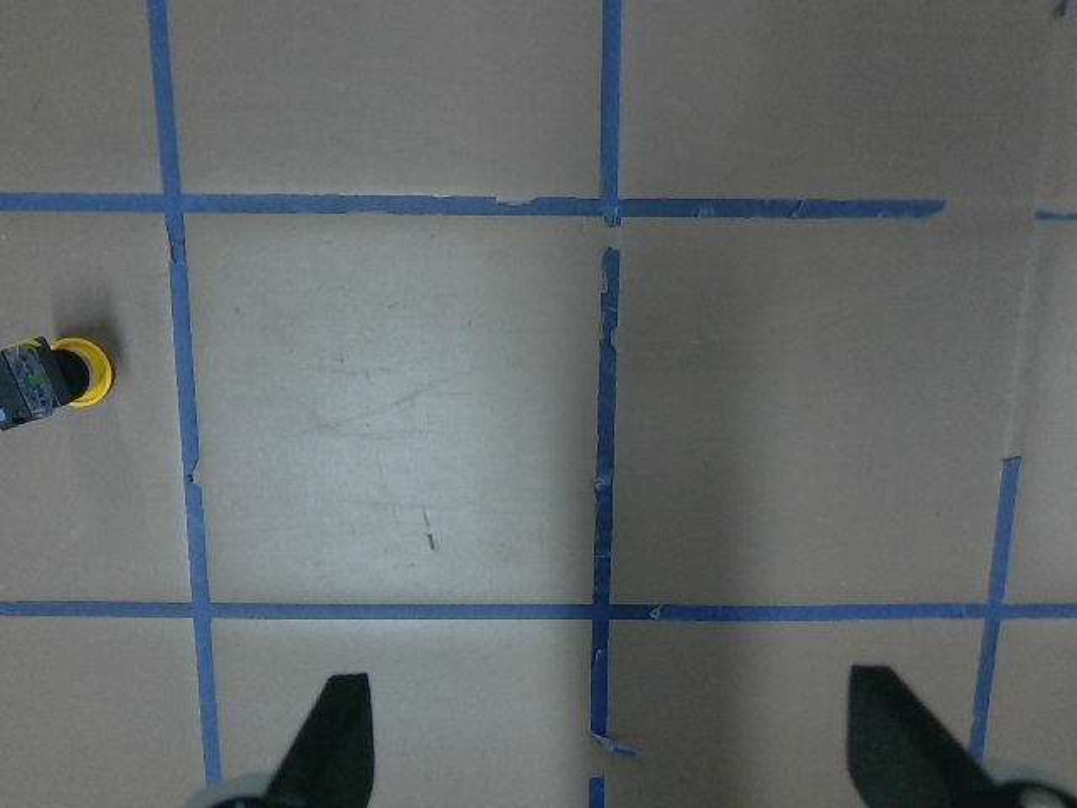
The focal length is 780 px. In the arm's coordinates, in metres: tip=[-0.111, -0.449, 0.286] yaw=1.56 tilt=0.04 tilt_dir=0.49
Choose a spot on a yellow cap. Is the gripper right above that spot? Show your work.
Yellow cap: at (84, 349)
Spot straight below the gripper: (558, 431)
Gap right in the image ≈ -0.260 m
Gap up in the image ≈ 0.055 m
Image right, in the arm's axes = (cos(yaw), sin(yaw)) = (cos(1.56), sin(1.56)) = (0.011, 1.000)
Image up, in the arm's axes = (-sin(yaw), cos(yaw)) = (-1.000, 0.011)
Move = gap right × image right + gap up × image up = -0.260 × (0.011, 1.000) + 0.055 × (-1.000, 0.011) = (-0.058, -0.259) m
Target = tip + move = (-0.111, -0.449) + (-0.058, -0.259) = (-0.169, -0.708) m
Distance to move = √((-0.058)² + (-0.259)²) = 0.265 m
Lined up (within 0.02 m)? 0.265 ≥ 0.02, so no
